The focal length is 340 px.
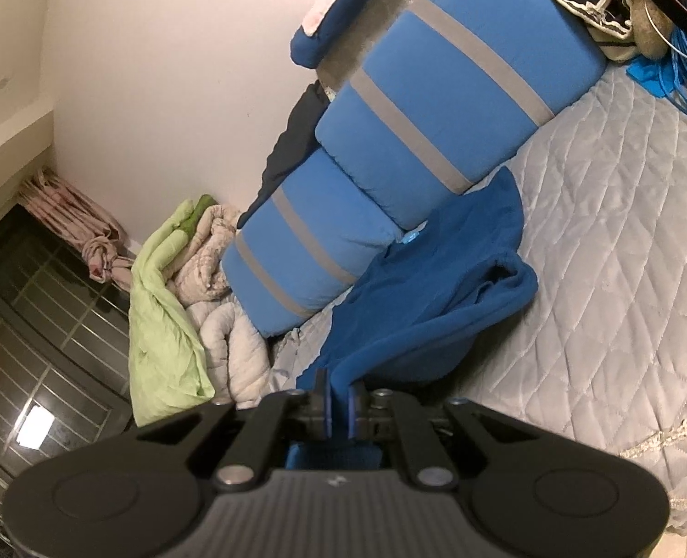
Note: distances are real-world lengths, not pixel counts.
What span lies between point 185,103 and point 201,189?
397 millimetres

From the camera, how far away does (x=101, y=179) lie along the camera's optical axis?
1.421 metres

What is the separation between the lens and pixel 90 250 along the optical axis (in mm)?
1422

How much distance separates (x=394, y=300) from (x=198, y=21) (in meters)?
1.064

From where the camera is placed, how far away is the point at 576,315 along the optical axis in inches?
10.29

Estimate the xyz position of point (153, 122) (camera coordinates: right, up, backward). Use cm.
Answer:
(-76.0, 64.7, -112.5)

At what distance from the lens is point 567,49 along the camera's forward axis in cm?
36.7

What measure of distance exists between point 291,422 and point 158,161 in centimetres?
152.4

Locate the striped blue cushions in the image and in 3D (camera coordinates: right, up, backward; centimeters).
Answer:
(428, 136), at (15.8, 26.6, -58.5)

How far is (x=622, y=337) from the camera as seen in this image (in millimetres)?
206

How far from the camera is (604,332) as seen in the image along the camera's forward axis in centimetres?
22.5

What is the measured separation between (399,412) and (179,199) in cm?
157.2

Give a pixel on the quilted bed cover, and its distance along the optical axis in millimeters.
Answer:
(611, 242), 261 millimeters

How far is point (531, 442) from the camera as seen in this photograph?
0.060m

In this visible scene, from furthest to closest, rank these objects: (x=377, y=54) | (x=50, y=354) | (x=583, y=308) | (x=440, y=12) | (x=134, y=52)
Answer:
(x=50, y=354), (x=134, y=52), (x=377, y=54), (x=440, y=12), (x=583, y=308)

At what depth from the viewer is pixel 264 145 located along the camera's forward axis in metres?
1.113

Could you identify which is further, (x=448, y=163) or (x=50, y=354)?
(x=50, y=354)

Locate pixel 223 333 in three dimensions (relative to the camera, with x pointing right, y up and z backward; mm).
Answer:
(-370, -167, -998)
